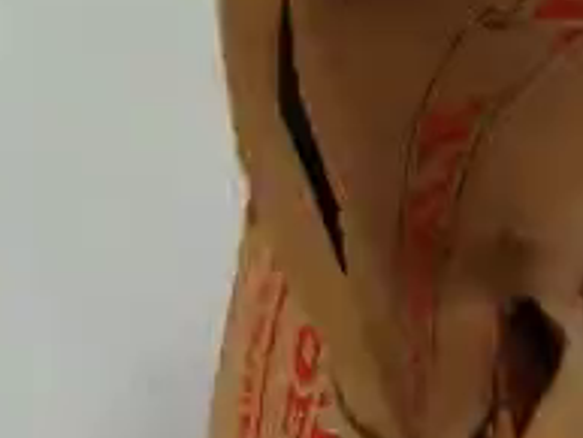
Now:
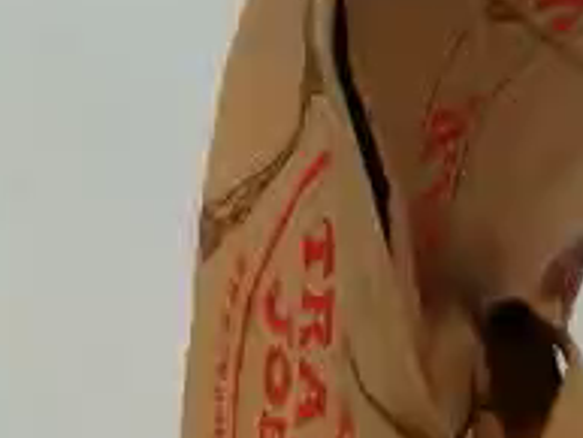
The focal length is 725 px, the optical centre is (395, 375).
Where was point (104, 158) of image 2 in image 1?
out of view
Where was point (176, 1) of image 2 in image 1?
out of view
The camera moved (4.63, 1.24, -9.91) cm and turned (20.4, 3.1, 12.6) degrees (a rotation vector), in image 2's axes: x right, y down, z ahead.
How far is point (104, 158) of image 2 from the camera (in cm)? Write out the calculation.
In image 1: out of view, so can't triangulate
Depth by eye ≈ 98.5 cm
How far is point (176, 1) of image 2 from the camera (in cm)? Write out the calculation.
In image 1: out of view, so can't triangulate
Depth by eye ≈ 107.8 cm
